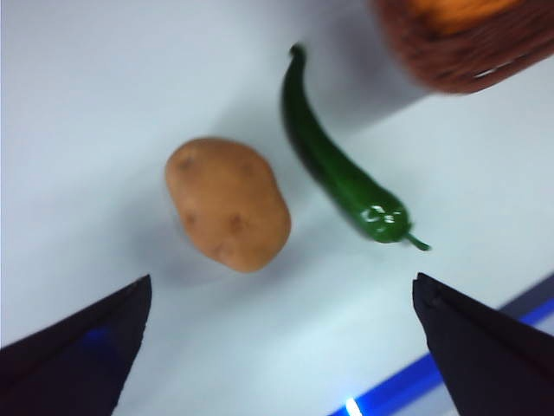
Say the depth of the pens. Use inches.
Pens not found.

Does the camera see the surface at (x=143, y=386) from a shorter distance than the surface at (x=496, y=388)?
Nope.

